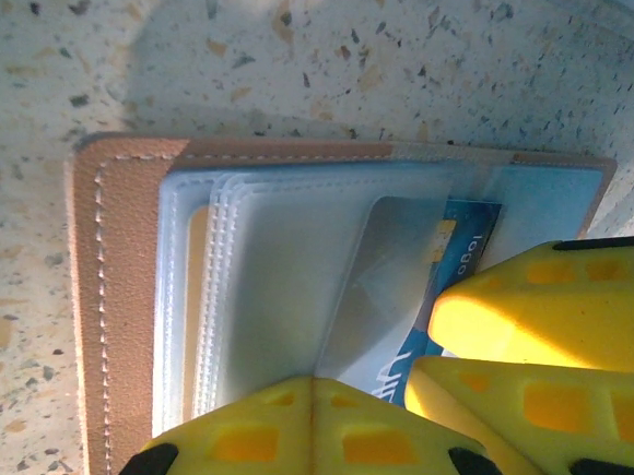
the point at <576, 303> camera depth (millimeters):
96
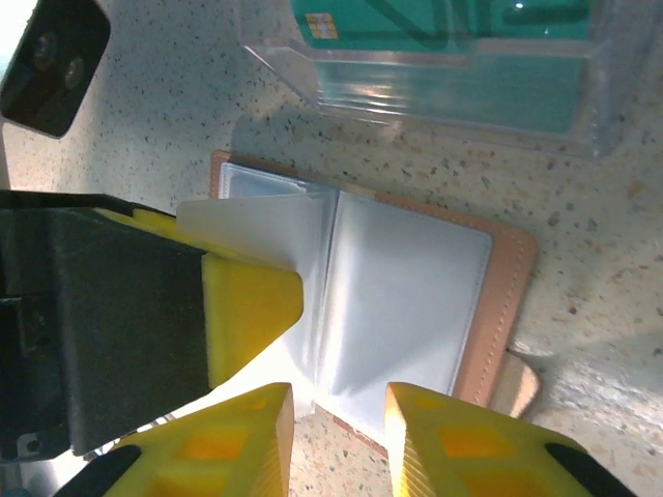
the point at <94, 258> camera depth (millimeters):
93
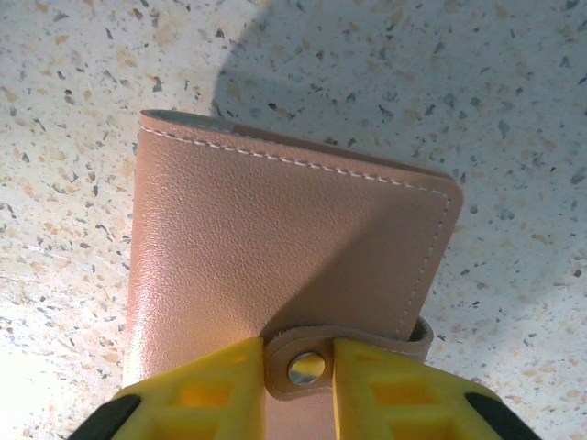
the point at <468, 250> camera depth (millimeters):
98
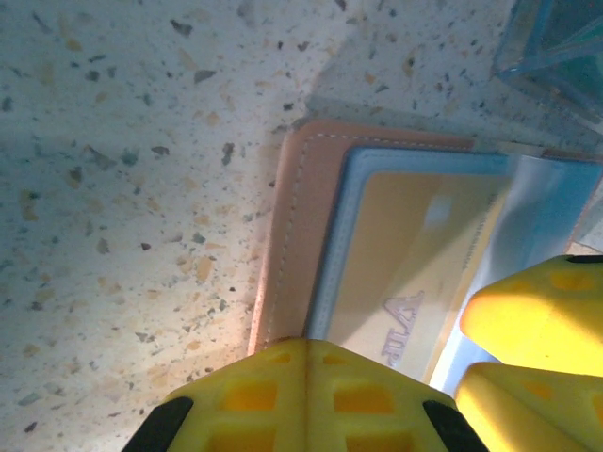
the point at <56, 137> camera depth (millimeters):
54
